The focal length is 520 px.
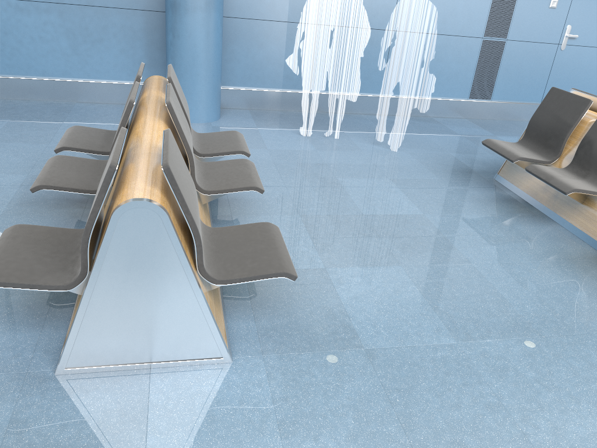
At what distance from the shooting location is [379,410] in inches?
83.8

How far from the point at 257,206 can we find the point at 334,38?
226cm

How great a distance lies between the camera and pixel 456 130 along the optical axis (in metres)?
6.38

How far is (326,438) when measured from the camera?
6.48 ft

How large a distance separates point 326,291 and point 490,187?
2.48 m

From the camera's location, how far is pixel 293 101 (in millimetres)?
6419

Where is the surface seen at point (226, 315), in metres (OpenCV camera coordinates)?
(-0.36, 0.46, 2.61)

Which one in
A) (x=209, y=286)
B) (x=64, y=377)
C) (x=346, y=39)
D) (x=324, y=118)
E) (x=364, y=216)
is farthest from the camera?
(x=324, y=118)

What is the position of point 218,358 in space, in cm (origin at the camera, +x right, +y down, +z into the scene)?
(-35, 59, 228)

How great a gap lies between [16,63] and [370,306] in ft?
16.3

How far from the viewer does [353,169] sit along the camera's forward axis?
4752 mm

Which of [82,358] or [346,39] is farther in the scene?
[346,39]

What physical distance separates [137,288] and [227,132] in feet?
7.29

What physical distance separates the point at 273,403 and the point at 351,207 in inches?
82.7

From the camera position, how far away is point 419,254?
134 inches

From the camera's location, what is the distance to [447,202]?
425 centimetres

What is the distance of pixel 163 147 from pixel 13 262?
776 mm

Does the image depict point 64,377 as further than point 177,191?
Yes

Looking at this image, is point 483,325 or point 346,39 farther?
point 346,39

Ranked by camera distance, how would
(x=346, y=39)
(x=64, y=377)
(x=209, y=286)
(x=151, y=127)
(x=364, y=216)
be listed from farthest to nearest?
(x=346, y=39)
(x=364, y=216)
(x=151, y=127)
(x=209, y=286)
(x=64, y=377)

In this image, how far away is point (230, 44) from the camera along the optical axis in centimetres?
599

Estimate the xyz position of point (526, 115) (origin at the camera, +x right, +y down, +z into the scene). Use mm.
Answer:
(3172, -1515, 7204)

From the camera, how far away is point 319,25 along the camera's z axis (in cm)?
507
